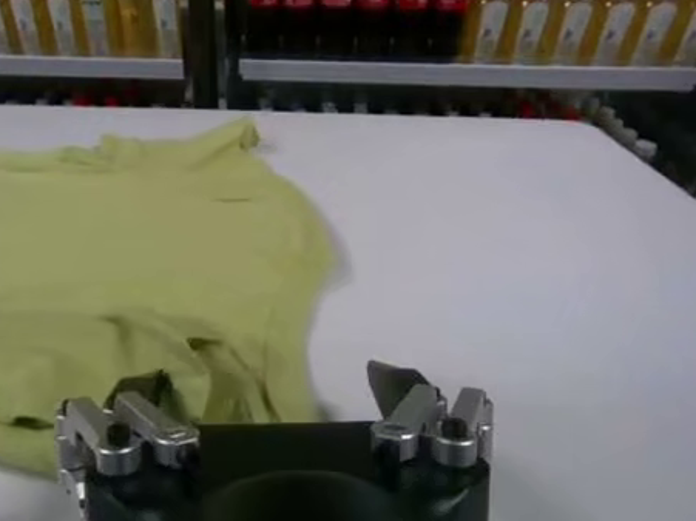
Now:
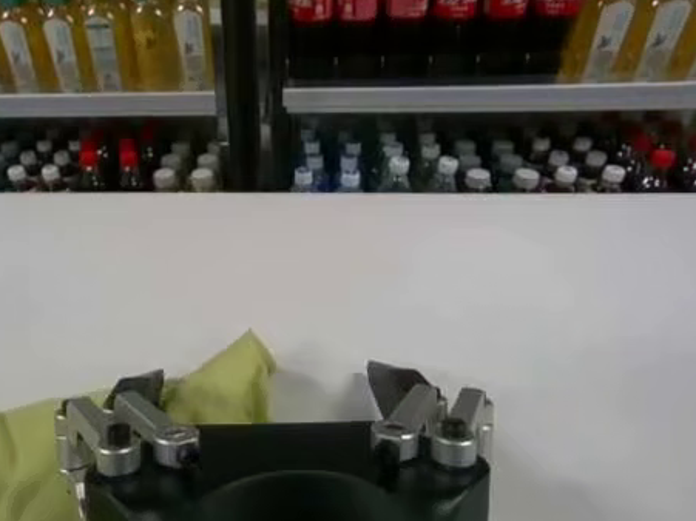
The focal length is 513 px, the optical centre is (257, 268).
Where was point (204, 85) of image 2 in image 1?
[175, 55]
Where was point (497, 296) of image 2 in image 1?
[314, 158]
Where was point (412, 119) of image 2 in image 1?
[349, 92]
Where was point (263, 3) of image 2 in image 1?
out of view
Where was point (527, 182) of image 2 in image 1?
hidden
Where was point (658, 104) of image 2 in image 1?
[534, 83]
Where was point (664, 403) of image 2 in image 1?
[373, 195]
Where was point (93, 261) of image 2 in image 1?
[87, 139]
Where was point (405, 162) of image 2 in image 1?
hidden
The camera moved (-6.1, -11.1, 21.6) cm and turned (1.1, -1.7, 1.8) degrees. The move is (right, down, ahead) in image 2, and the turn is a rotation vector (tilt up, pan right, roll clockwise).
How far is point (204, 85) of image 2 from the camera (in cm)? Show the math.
Same point in image 1: (175, 55)
Lens distortion: small
Without the rotation = (175, 55) rotated by (-1.1, 1.7, -1.8) degrees = (185, 70)
Disparity in x = 185 - 204 = -19 px
Pixels from centre = 185 - 257 = -72 px
Depth = (focal length * move right - pixels from centre * move ahead) / disparity = (513 * (-6.1) - (-72) * 21.6) / (-19) = (-3129.3 - (-1555.2)) / (-19) = -1574.1 / (-19) = 82.8 cm
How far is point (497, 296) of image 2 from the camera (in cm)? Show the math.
Same point in image 1: (314, 158)
Lens distortion: small
Without the rotation = (314, 158) rotated by (-1.1, 1.7, -1.8) degrees = (326, 166)
Disparity in x = 326 - 497 = -171 px
Pixels from centre = 326 - 257 = 69 px
Depth = (focal length * move right - pixels from centre * move ahead) / disparity = (513 * (-6.1) - 69 * 21.6) / (-171) = (-3129.3 - 1490.4) / (-171) = -4619.7 / (-171) = 27.0 cm
